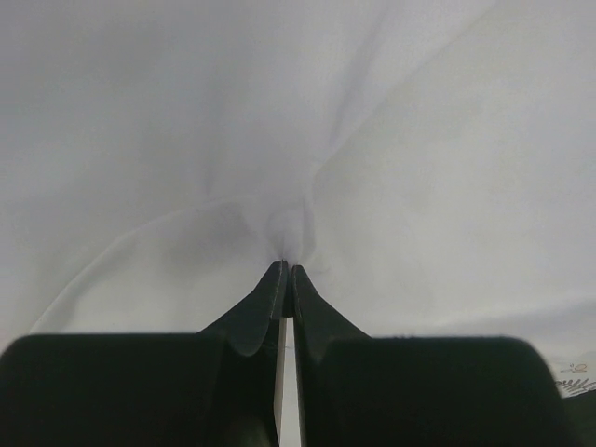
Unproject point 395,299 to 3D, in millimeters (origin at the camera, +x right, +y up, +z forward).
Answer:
(59, -41, 206)

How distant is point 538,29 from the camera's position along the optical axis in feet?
0.424

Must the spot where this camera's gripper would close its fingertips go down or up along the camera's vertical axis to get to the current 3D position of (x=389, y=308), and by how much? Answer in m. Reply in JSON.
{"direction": "down", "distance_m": 0.029}

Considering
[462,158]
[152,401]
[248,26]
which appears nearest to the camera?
[152,401]

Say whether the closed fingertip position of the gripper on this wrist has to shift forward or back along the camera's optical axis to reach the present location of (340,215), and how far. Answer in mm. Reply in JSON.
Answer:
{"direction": "forward", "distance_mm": 23}

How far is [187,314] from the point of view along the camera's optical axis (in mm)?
207

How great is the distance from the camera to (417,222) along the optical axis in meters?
0.176

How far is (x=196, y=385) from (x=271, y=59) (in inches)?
4.95

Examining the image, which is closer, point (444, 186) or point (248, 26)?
point (248, 26)

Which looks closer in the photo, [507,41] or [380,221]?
[507,41]

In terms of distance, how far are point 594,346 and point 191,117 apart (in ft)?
0.950

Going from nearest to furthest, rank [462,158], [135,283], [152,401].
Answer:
1. [152,401]
2. [462,158]
3. [135,283]

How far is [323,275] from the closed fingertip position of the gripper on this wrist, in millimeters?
49

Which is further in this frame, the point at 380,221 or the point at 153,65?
the point at 380,221

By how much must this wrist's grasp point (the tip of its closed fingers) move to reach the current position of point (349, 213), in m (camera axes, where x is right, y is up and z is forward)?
(0.029, 0.024, 0.023)

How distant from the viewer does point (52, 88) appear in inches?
5.30

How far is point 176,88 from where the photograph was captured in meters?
0.136

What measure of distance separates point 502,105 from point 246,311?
130mm

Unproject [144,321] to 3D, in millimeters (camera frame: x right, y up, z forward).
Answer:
(-84, -55, 210)

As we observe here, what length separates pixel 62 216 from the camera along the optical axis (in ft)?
0.547

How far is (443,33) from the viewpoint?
12.9cm

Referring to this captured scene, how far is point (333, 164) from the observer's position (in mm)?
157

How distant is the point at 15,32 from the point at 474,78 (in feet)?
0.543

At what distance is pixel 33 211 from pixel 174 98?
0.291ft

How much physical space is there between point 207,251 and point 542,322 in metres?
0.208

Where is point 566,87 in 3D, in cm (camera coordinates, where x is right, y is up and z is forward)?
(10.8, 5.5, 14.1)

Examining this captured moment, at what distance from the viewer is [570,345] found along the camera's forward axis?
0.787 feet
